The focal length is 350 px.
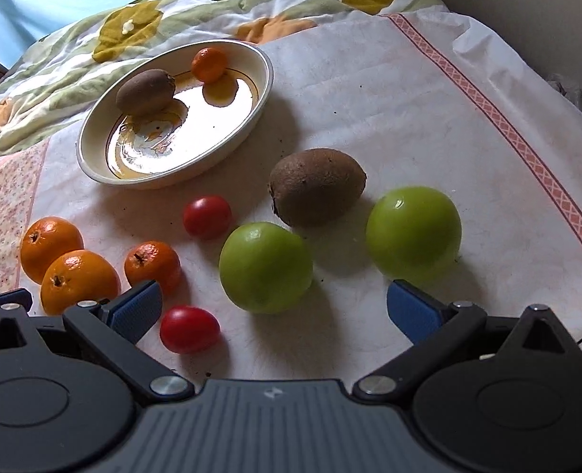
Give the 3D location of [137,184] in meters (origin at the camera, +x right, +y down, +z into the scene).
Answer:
(-0.112, -0.037, 0.241)

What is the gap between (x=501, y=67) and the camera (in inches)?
9.90

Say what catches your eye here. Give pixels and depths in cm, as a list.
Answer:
- kiwi (146, 91): 30.2 cm
- small mandarin (210, 64): 31.3 cm
- cream duck-print plate (91, 154): 28.9 cm

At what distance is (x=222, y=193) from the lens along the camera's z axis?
0.27 meters

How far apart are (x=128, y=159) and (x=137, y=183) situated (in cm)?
7.8

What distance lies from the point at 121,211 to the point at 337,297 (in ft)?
0.63

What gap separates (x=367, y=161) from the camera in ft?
0.84

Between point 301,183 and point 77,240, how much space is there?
183mm

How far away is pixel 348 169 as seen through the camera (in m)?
0.21

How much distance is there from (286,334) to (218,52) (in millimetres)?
272

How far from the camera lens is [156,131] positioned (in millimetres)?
313

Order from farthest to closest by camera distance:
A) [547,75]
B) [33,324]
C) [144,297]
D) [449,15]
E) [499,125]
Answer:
1. [547,75]
2. [449,15]
3. [499,125]
4. [144,297]
5. [33,324]

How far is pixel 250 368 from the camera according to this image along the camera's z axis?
0.648 feet

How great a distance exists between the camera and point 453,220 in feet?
0.57

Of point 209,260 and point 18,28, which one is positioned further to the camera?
point 18,28

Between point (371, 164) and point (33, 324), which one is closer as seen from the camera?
point (33, 324)

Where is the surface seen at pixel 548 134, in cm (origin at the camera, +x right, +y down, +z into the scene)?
(20.6, -7.3, 21.7)

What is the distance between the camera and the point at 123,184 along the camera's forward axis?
243 mm
